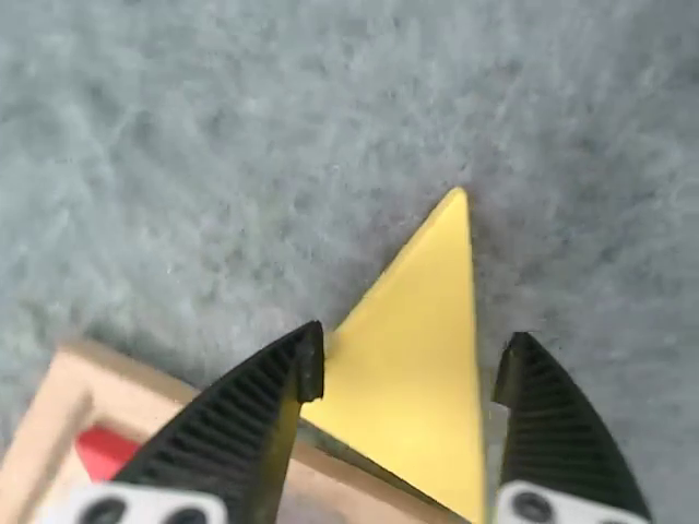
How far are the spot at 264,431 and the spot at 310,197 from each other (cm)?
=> It's about 6 centimeters.
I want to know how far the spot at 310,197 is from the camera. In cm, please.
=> Roughly 12 centimeters.
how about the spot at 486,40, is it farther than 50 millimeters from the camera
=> yes
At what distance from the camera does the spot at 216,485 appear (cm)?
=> Looks like 8 centimeters.
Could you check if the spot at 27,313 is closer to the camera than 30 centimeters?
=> yes
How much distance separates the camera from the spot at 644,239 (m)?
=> I'd say 0.13 meters.
